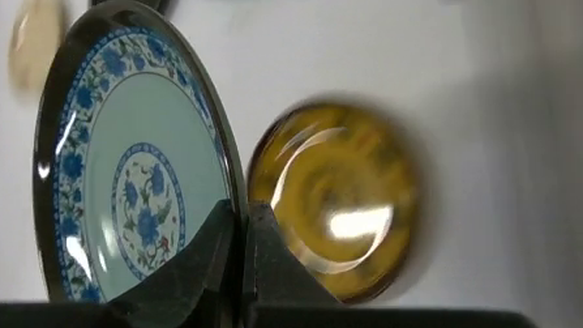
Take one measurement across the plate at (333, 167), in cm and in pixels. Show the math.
Actual span ≈ 14.3 cm
Opposite edges: (285, 114), (401, 264)
Apparent span = √((401 - 285)² + (264 - 114)²) = 190 px
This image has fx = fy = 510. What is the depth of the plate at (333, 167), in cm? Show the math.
Depth = focal length · actual span / apparent span = 510 · 14.3 / 190 = 38.4 cm
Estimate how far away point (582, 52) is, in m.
0.280
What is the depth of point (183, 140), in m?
0.176
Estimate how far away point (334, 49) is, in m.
0.390
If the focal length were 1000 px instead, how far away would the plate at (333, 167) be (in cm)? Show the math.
Depth = focal length · actual span / apparent span = 1000 · 14.3 / 190 = 75.3 cm
